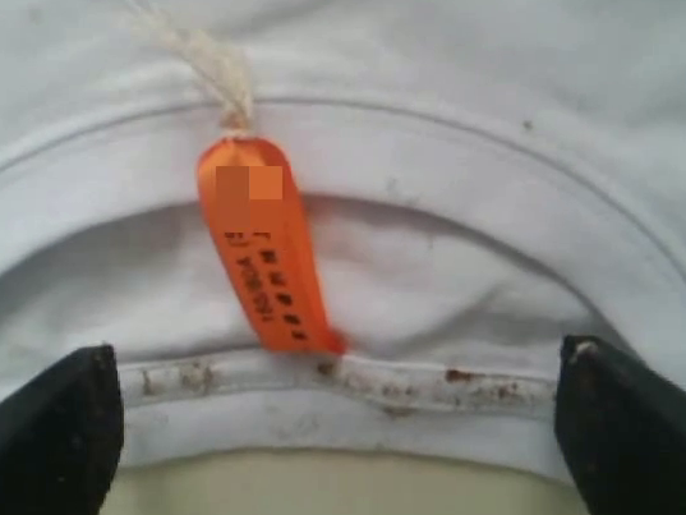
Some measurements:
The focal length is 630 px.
1. In the actual world, the point at (x=491, y=432) is how far from the orange tag @ (x=262, y=242)?
Close to 69 mm.
2. Using depth, how far is the point at (x=385, y=451) from the point at (x=594, y=390)?
About 54 mm apart.
3. Report the depth value at the point at (x=385, y=451).
Roughly 145 mm from the viewpoint.
4. For this photo, is the point at (x=491, y=432) or the orange tag @ (x=262, y=242) closer to the camera?
The orange tag @ (x=262, y=242), by the look of it.
5. Calculate the distance from the point at (x=564, y=37) to the point at (x=277, y=56).
roughly 51 mm
6. What's the range from the camera to the point at (x=277, y=56)?
I'd estimate 114 mm.
7. Estimate depth: the point at (x=564, y=37).
Depth: 112 mm.
8. Work out how far the point at (x=594, y=390) is from the camera's viewpoint.
Roughly 107 mm from the viewpoint.
